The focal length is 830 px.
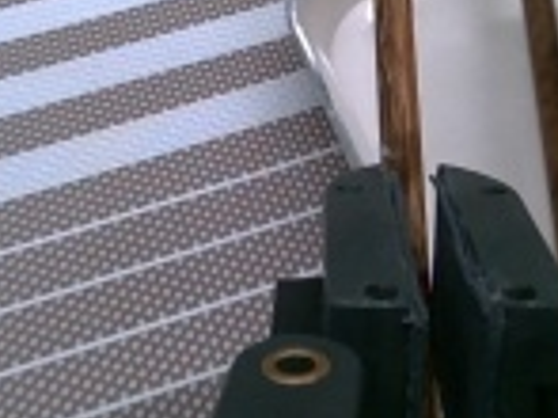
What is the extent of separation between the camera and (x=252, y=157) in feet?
0.570

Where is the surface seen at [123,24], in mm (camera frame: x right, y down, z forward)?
(-37, -44, 198)

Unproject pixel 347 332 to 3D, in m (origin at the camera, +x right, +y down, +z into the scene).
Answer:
(0.006, 0.011, 0.076)

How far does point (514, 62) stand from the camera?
18.1cm

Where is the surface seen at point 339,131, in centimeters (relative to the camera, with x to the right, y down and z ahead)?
(1.2, -1.5, 16.2)

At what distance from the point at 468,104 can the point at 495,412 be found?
112 millimetres

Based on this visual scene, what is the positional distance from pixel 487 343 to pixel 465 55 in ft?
0.397

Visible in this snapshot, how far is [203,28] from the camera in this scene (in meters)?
0.195

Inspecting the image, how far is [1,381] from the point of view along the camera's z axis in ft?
0.499

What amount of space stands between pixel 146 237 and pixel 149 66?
45mm

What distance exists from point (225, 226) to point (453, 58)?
0.064m

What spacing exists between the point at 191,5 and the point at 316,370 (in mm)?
146

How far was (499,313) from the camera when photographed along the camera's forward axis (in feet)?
0.240

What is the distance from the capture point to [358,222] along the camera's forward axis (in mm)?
90

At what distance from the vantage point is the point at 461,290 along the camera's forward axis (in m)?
0.082

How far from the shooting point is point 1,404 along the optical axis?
150 mm

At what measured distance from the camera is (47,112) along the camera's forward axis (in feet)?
0.608

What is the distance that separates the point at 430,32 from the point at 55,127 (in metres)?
0.087
